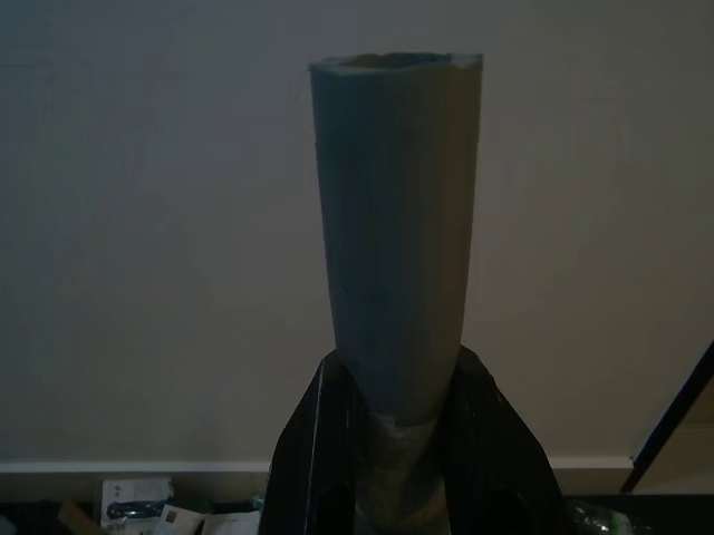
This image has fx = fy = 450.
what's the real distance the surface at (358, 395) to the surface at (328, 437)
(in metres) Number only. 0.012
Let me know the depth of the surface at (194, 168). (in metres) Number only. 0.431
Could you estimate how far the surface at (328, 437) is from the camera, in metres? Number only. 0.067
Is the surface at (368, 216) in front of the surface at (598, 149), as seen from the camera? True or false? True.
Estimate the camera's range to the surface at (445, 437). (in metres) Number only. 0.083
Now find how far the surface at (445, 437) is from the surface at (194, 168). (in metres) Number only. 0.406
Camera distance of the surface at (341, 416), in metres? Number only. 0.070
